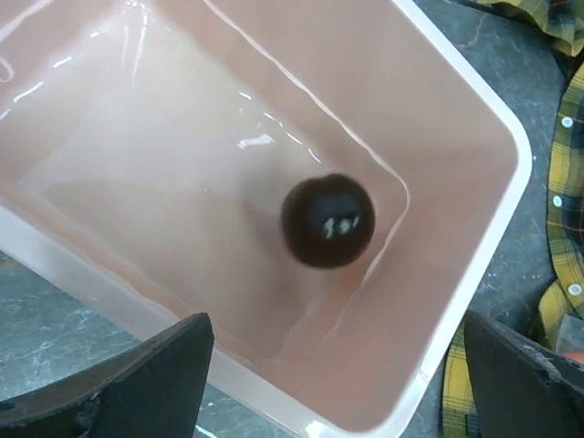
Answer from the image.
1. remaining gripper advance to the tub near (503,121)? A rough figure will do.
143 mm
2. How far sideways must you move the gripper to be aligned with the tub near (503,121)? A rough figure will do.
right by 97 mm
